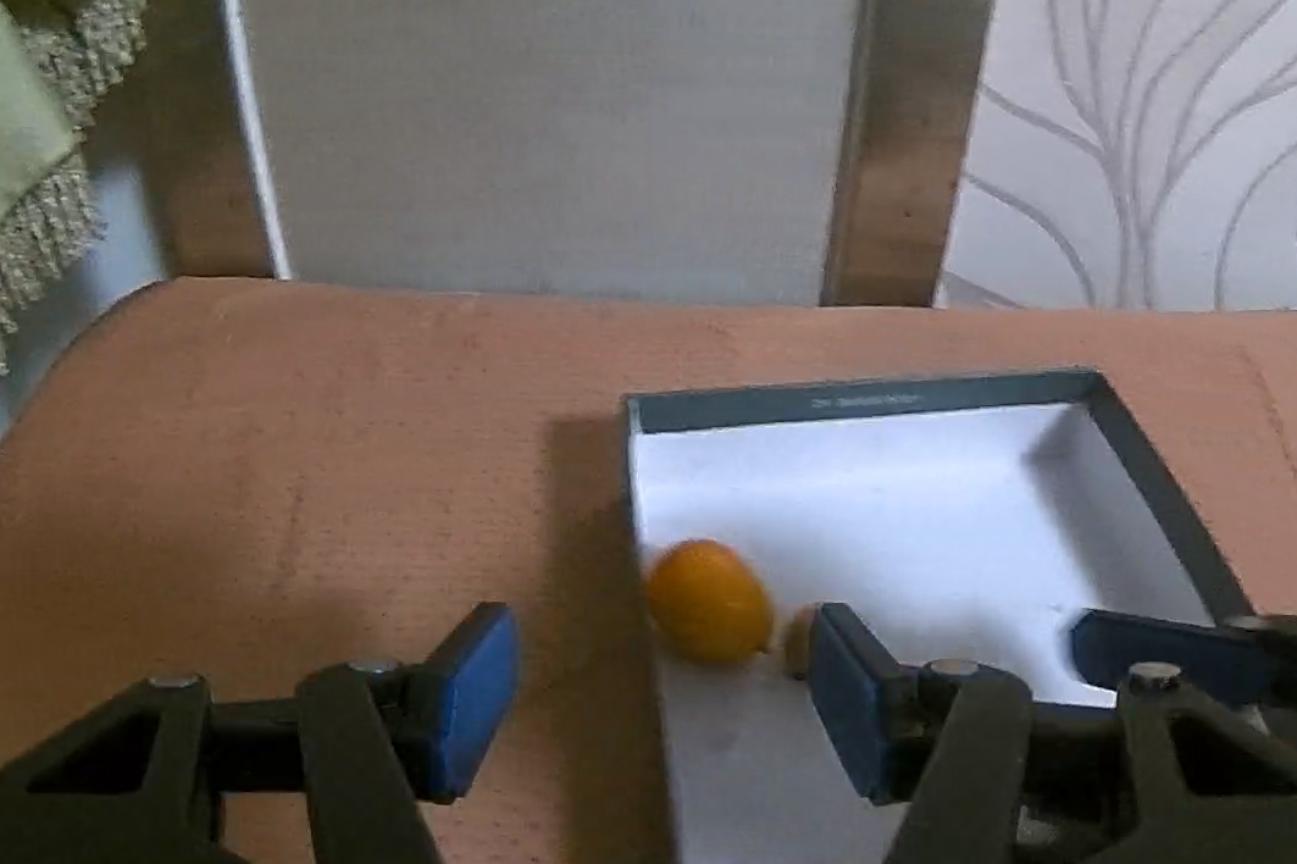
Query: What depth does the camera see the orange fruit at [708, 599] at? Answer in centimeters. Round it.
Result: The depth is 24 centimeters.
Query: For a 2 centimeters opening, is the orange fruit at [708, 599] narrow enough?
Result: No
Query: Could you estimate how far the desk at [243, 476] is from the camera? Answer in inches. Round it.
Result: The camera is 12 inches from the desk at [243, 476].
